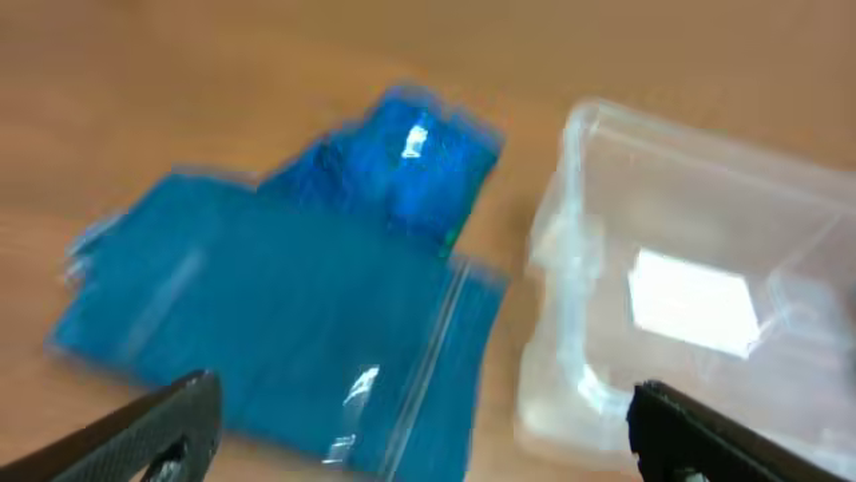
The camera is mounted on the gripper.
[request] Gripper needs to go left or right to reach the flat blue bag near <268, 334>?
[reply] left
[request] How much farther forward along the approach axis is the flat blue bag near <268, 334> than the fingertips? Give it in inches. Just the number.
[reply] 6.8
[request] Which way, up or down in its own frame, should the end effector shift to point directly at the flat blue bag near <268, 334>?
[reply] down
